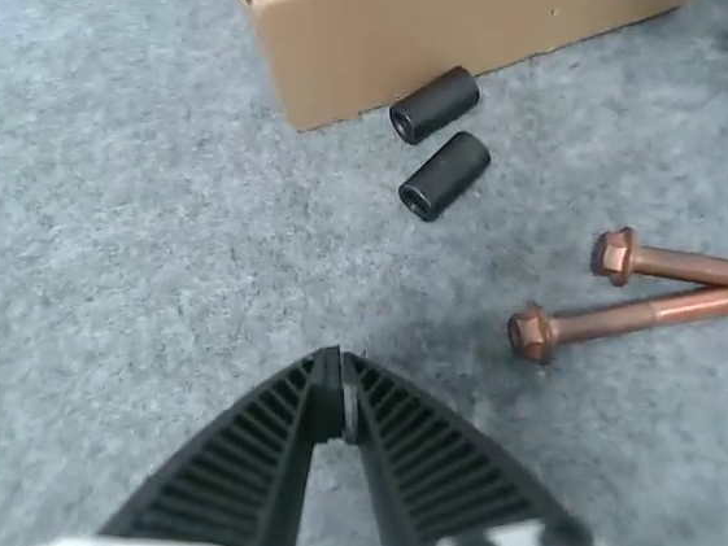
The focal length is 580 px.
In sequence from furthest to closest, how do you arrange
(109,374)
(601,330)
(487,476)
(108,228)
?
(108,228) > (109,374) > (601,330) > (487,476)

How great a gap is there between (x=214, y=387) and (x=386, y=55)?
0.142m

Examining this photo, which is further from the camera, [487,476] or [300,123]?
[300,123]

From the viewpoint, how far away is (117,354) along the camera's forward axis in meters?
0.215

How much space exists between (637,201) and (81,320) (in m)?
0.214

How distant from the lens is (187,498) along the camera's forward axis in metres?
0.083

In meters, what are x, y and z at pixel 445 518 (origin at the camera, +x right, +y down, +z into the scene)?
(0.012, 0.035, 0.083)

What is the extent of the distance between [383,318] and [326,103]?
0.096 meters

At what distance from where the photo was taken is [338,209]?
0.234 meters

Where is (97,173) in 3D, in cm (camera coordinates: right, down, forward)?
(-11.5, -4.3, 25.7)

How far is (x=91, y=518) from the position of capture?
0.190m

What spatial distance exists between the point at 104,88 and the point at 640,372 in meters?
0.261

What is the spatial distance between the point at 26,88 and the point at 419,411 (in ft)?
0.893

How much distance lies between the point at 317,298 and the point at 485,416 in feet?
0.238

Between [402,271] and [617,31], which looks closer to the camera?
[402,271]

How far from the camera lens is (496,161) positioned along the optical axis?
0.235 m

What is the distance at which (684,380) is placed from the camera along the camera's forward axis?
18.8 centimetres

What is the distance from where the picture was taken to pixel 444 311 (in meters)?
0.208

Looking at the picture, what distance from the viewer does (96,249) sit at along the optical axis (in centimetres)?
23.8

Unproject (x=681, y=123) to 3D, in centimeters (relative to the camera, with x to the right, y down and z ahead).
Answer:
(12.8, -6.0, 23.3)

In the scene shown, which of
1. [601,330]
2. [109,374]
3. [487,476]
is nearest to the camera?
[487,476]

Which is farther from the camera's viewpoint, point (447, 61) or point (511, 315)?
point (447, 61)

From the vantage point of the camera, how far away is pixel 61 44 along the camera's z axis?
300 mm
